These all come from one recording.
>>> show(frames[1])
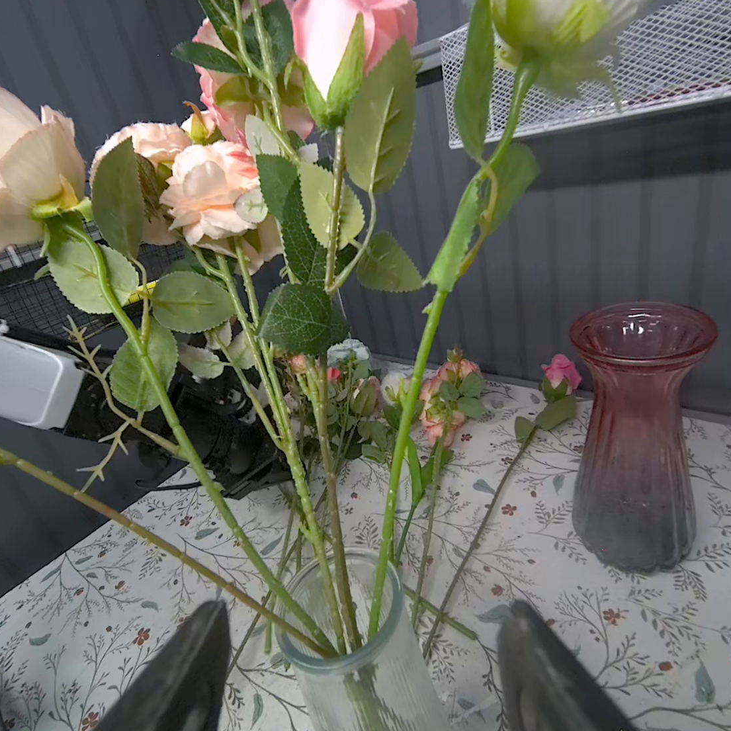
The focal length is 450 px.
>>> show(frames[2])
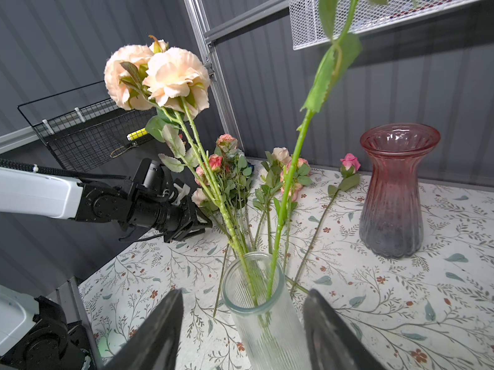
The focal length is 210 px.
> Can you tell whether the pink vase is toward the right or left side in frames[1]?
right
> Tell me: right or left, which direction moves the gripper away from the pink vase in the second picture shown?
left
